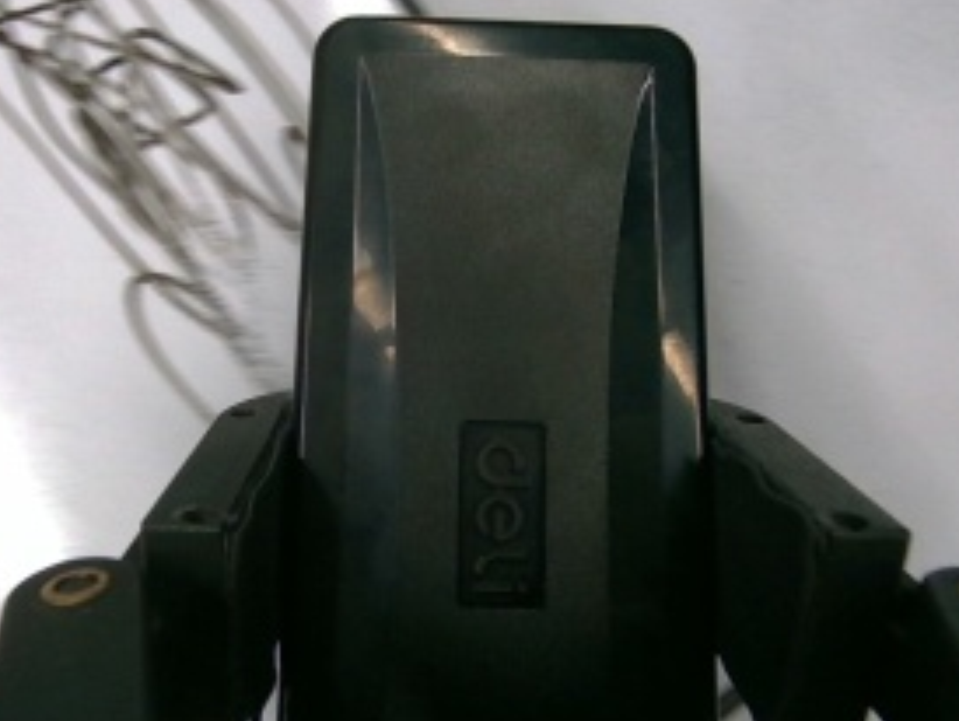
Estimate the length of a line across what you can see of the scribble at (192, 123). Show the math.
Actual size ~ 4.0 cm
Opposite edges: (75, 199), (282, 67)
Apparent size = sqrt((282 - 75)**2 + (199 - 67)**2) = 246 px
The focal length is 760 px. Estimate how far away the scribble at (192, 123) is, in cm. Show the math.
Depth = focal length * actual size / apparent size = 760 * 4.0 / 246 = 12.4 cm
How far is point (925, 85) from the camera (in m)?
0.14
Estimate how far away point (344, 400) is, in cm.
8.0
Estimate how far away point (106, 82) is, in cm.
12.4
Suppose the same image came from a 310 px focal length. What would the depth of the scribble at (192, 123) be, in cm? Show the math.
Depth = focal length * actual size / apparent size = 310 * 4.0 / 246 = 5.0 cm
